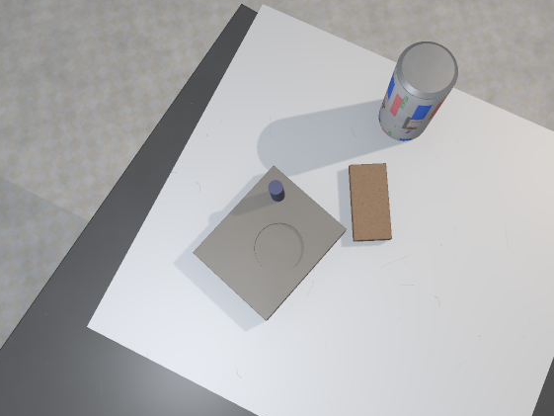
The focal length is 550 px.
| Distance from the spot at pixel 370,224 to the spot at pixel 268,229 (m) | 0.104 m |
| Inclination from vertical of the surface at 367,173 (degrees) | 90° |
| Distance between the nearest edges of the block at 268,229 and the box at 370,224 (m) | 0.007 m |
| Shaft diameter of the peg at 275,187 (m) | 0.014 m |
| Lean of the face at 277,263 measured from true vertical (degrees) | 90° |
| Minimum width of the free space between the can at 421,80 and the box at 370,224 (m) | 0.031 m |
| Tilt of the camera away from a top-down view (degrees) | 10° |
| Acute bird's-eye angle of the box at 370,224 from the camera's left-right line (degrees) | 88° |
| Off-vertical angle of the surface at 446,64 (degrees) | 90° |
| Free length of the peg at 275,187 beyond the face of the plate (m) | 0.040 m |
